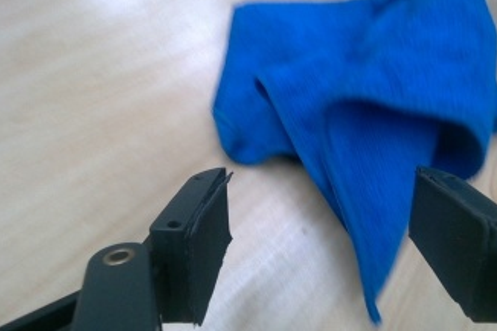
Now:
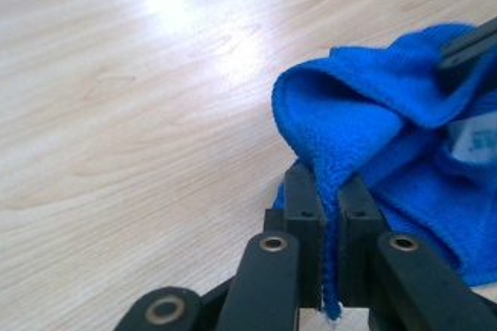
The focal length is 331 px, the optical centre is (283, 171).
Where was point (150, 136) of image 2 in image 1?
[79, 88]
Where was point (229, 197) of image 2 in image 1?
[146, 128]
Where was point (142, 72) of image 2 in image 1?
[71, 38]
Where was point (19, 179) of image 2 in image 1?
out of view
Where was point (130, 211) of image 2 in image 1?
[62, 145]
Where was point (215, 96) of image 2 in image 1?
[136, 53]
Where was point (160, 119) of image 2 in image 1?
[88, 74]
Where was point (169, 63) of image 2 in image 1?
[96, 28]
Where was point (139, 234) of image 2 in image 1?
[70, 161]
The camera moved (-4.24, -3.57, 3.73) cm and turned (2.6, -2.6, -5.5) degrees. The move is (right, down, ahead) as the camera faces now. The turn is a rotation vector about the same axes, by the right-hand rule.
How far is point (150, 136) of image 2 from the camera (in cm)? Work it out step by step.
Same point in image 1: (79, 88)
Lens distortion: small
Without the rotation = (79, 88) rotated by (-2.6, 2.6, 5.5) degrees = (109, 88)
Disparity in y = 88 - 136 = -48 px
Pixels from centre = 88 - 171 = -83 px
Depth = (focal length * move down - pixels from centre * move ahead) / disparity = (331 * (-3.57) - (-83) * 3.73) / (-48) = (-1181.67 - (-309.59)) / (-48) = -872.08 / (-48) = 18.2 cm
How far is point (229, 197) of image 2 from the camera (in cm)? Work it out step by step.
Same point in image 1: (146, 128)
Lens distortion: small
Without the rotation = (146, 128) rotated by (-2.6, 2.6, 5.5) degrees = (168, 132)
Disparity in y = 132 - 197 = -65 px
Pixels from centre = 132 - 171 = -39 px
Depth = (focal length * move down - pixels from centre * move ahead) / disparity = (331 * (-3.57) - (-39) * 3.73) / (-65) = (-1181.67 - (-145.47)) / (-65) = -1036.2 / (-65) = 15.9 cm
